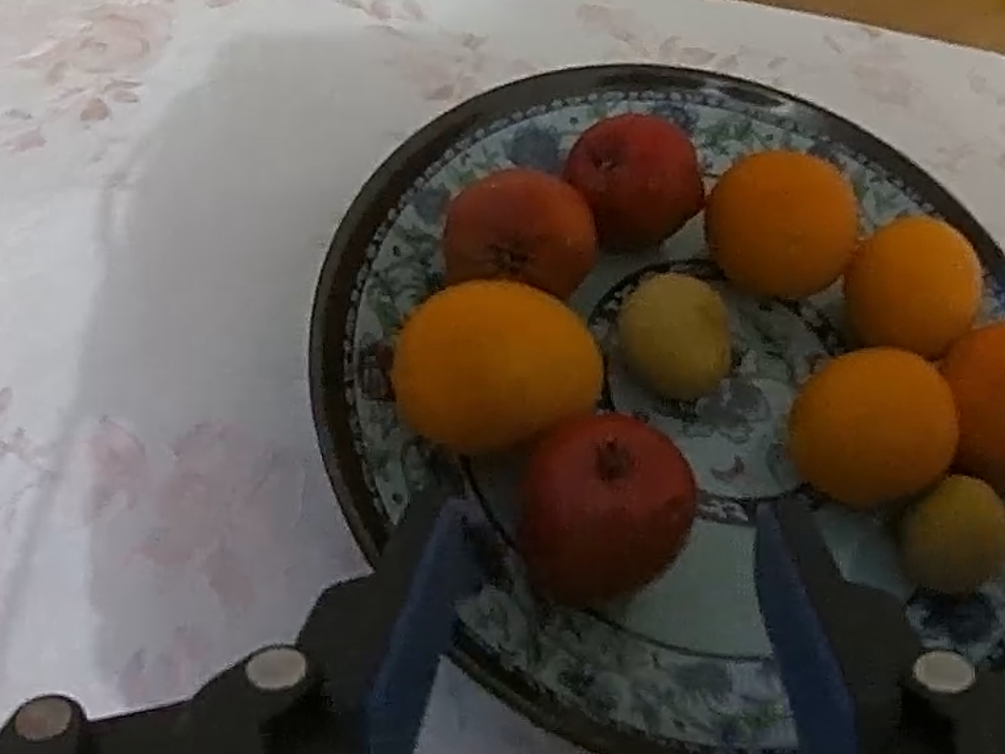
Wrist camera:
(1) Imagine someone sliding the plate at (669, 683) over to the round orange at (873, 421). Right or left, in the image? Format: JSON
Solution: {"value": "right"}
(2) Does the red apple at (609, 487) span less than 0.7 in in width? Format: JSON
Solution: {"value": false}
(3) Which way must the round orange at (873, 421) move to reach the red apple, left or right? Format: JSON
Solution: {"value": "left"}
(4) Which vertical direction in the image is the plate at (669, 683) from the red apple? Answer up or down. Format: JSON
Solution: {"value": "down"}
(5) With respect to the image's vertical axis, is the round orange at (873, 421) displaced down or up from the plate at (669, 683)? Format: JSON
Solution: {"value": "up"}
